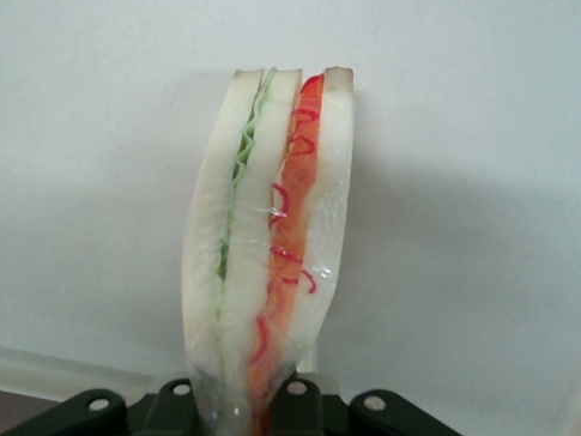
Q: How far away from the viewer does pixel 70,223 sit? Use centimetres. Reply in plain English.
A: Its depth is about 23.0 centimetres.
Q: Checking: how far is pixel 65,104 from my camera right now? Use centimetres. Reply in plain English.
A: Close to 21.2 centimetres.
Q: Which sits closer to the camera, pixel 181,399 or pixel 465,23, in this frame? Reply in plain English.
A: Pretty sure it's pixel 181,399.
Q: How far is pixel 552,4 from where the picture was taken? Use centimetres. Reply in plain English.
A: Pixel 552,4 sits about 19.6 centimetres away.
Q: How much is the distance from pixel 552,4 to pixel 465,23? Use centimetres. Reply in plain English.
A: About 3.8 centimetres apart.
